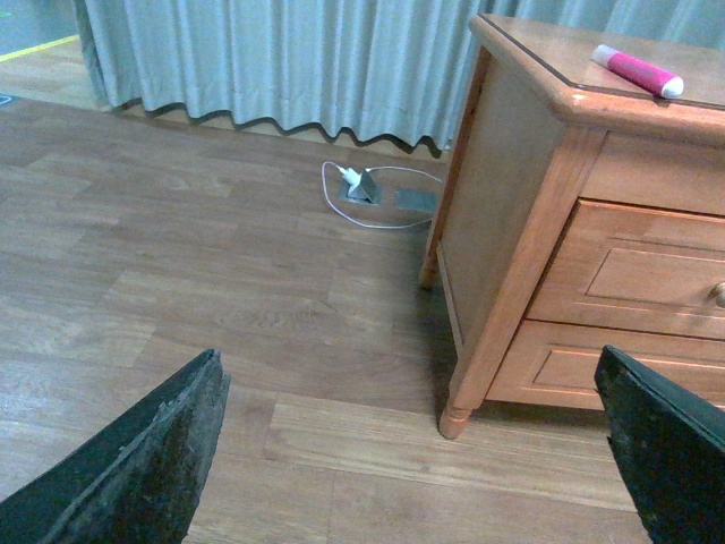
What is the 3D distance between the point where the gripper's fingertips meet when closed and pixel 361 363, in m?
0.710

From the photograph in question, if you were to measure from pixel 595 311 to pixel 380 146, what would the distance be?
4.044 feet

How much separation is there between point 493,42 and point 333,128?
1069 millimetres

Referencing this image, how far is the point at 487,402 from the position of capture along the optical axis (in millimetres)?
755

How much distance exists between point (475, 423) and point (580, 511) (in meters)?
0.182

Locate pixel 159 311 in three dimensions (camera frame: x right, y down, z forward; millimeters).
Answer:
(-378, 61, 840)

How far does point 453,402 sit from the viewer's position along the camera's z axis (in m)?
0.629

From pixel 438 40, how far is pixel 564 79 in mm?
1166

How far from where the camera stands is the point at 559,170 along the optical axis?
391 millimetres

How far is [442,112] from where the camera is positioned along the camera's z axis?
1.501 metres

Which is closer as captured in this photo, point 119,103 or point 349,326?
point 349,326

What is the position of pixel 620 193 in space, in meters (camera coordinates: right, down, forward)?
(0.233, -0.077, 0.405)

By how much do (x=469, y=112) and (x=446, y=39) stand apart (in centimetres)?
80.6

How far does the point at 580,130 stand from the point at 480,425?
0.499 meters

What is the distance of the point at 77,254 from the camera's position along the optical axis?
0.936 metres

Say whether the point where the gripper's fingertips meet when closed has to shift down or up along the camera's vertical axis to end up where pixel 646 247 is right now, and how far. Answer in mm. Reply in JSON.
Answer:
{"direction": "up", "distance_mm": 49}

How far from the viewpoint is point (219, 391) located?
98 mm

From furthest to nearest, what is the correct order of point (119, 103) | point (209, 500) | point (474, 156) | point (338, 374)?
point (119, 103), point (338, 374), point (474, 156), point (209, 500)

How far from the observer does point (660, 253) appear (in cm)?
44.5

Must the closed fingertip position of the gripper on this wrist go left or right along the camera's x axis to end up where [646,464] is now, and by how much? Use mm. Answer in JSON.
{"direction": "right", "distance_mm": 42}

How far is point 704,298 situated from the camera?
481 mm

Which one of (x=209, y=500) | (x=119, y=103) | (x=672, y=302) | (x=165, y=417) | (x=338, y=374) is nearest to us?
(x=165, y=417)

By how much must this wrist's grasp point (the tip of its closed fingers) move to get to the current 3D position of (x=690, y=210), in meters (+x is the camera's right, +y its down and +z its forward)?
(0.294, -0.082, 0.313)

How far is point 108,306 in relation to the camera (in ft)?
2.739

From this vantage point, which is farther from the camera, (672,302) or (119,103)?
(119,103)

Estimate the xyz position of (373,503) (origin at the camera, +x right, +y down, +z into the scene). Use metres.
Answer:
(0.015, 0.300, 0.599)
